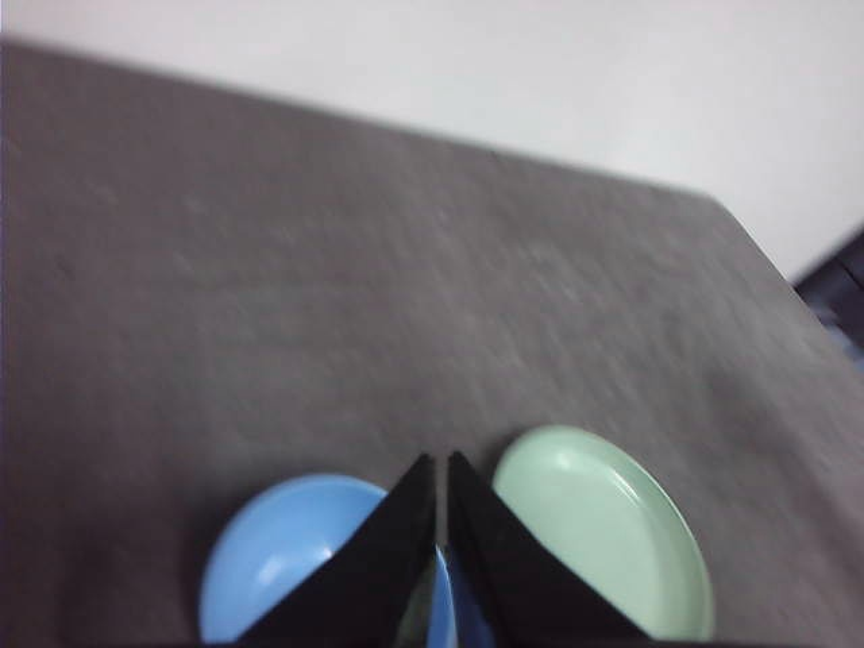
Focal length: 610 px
- Along the hand's up/down axis, how far is the blue bowl located at (276, 569) from the gripper's pointing line? No need to be exact. Say it as you would aloud.
- down by nineteen centimetres
- How far must the arm move sideways so the gripper is aligned with the blue bowl located at (276, 569)? No need to be exact. Say it as you would aloud.
- left by ten centimetres
- After a 30 centimetres push forward along its pointing axis, is the end effector still shy of the blue bowl located at (276, 569)? Yes or no?
- no
